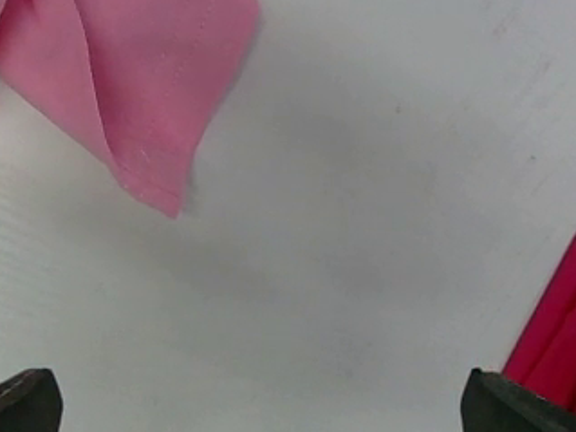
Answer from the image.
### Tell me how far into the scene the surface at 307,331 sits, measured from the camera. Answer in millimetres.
255 mm

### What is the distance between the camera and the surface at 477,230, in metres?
0.263 m

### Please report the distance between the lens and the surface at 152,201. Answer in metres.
0.227 m

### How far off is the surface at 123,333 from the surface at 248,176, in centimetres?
6.8 cm

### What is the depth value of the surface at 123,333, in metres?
0.237 m

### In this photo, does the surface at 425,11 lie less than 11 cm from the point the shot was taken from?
No

